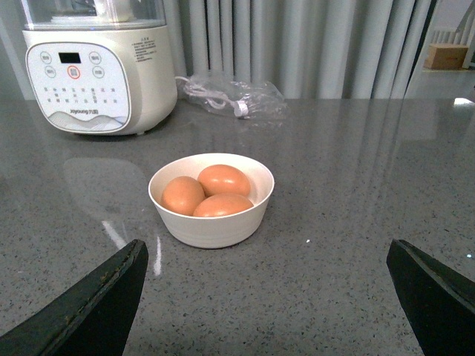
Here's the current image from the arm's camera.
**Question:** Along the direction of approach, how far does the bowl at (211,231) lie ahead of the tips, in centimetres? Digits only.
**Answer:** 11.4

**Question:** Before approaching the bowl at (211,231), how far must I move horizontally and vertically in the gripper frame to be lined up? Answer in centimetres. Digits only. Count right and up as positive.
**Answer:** [-3.0, -8.7]

